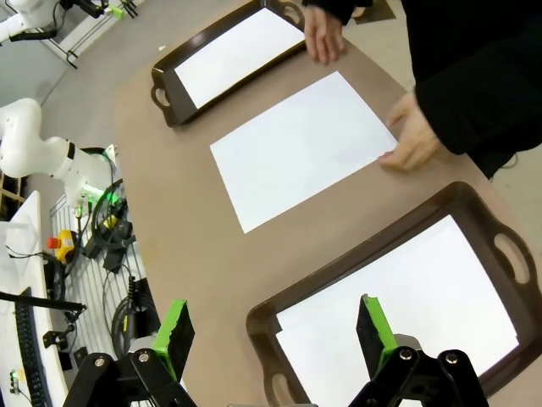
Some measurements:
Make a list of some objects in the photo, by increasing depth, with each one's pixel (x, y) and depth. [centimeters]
1. brown tray: [522, 303]; 31.7 cm
2. brown tray: [168, 93]; 70.0 cm
3. black keyboard: [28, 340]; 72.0 cm

